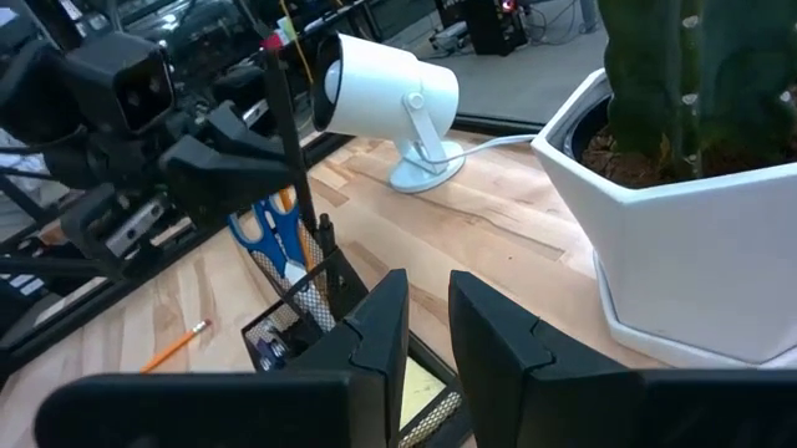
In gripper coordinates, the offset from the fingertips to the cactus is 4 in right, 2 in up and 2 in forward.
